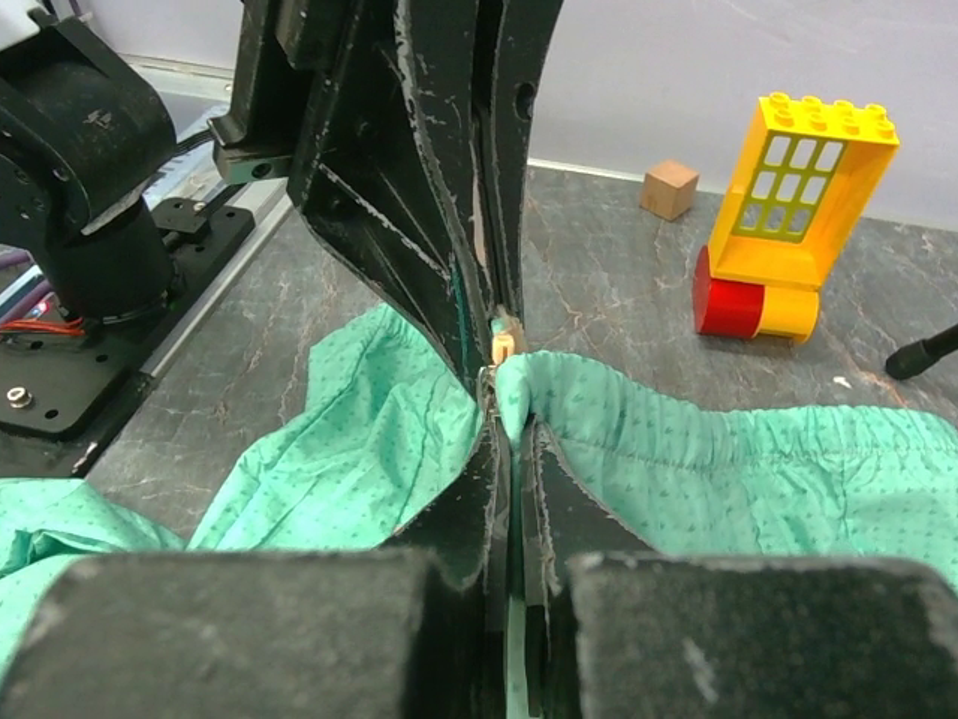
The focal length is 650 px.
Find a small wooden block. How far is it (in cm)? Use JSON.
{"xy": [666, 195], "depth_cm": 47.2}
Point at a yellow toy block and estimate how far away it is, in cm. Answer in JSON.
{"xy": [816, 150], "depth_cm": 33.0}
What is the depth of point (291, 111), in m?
0.176
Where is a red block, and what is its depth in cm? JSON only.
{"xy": [725, 300], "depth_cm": 37.6}
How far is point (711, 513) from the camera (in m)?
0.213
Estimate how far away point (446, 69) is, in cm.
14.5
